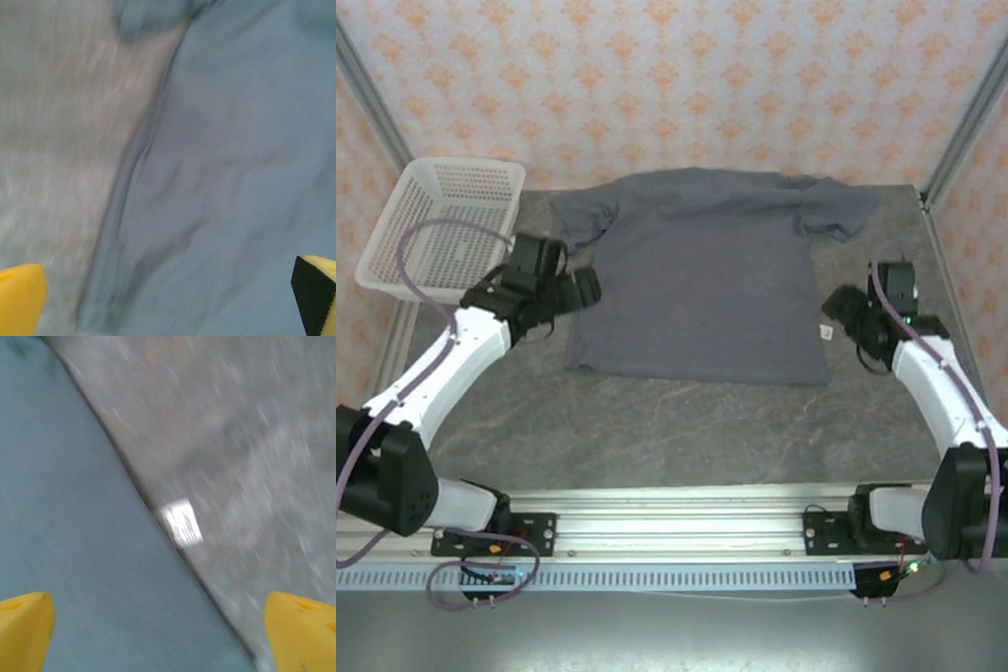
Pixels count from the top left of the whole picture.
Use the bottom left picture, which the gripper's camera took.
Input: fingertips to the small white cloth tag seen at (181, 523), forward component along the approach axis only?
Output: 0.122 m.
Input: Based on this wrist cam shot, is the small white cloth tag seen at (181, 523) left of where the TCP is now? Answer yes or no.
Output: No.
